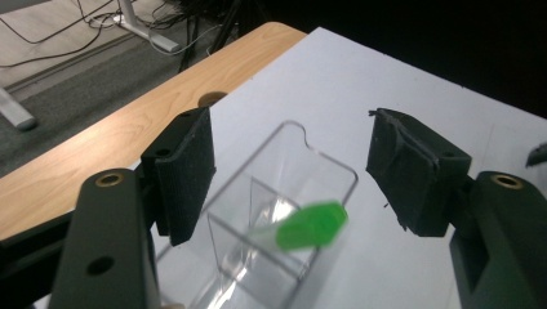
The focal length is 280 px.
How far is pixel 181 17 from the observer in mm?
1832

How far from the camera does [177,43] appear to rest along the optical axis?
1.65 m

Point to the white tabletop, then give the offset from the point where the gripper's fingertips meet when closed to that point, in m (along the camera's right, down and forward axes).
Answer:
(360,83), offset (0.119, -0.098, 0.291)

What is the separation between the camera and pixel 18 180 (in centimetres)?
27.1

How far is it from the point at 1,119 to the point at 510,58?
194.2 cm

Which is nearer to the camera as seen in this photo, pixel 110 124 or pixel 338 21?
pixel 110 124

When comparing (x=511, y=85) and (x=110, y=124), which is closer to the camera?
(x=110, y=124)

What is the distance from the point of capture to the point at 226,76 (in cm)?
41.3

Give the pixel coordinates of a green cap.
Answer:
[311,225]

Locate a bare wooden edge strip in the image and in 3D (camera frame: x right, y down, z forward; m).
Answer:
(96, 140), at (-0.200, -0.016, 0.313)

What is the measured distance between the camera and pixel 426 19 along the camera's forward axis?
1.00m

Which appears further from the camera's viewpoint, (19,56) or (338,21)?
(19,56)

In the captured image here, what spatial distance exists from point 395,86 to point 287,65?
0.523 ft

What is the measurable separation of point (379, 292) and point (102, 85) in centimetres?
153.4

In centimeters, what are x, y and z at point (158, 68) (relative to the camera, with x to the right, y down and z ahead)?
(-61.7, -46.0, 148.9)

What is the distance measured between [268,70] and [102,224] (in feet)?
1.19

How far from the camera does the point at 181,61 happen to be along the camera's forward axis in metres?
1.55

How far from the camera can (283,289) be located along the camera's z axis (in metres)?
0.22

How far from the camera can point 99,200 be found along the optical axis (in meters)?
0.07

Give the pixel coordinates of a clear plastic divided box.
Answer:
(258, 213)

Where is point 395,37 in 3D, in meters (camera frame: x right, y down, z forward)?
(0.479, -0.460, 1.095)
